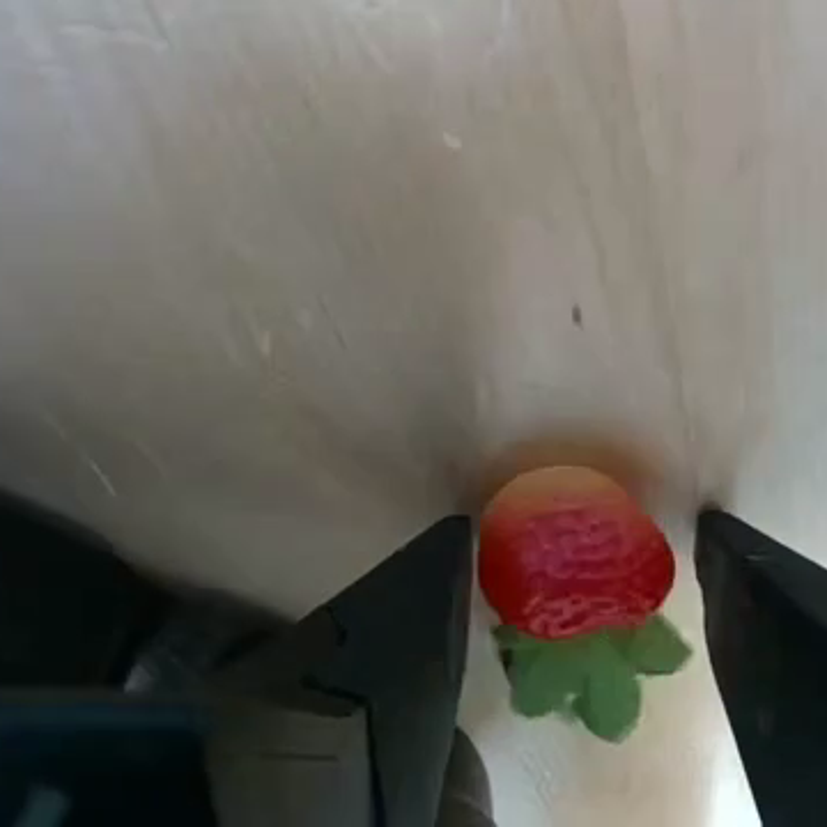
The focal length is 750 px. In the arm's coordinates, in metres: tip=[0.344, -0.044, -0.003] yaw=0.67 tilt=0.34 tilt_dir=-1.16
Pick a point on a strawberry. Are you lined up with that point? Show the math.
Strawberry: pixel (573, 552)
Where the gripper would land: (592, 550)
Error right in the picture ≈ -0.003 m
Error up in the picture ≈ 0.012 m
Picture right, in the arm's axes = (cos(yaw), sin(yaw)) = (cos(0.67), sin(0.67)) = (0.784, 0.621)
Picture up, in the arm's axes = (-sin(yaw), cos(yaw)) = (-0.621, 0.784)
Move = error right × picture right + error up × picture up = -0.003 × (0.784, 0.621) + 0.012 × (-0.621, 0.784) = (-0.010, 0.008) m
Target = tip + move = (0.344, -0.044) + (-0.010, 0.008) = (0.334, -0.036) m
Length of the move = √((-0.010)² + 0.008²) = 0.013 m
Lined up (within 0.02 m)? 0.013 < 0.02, so yes
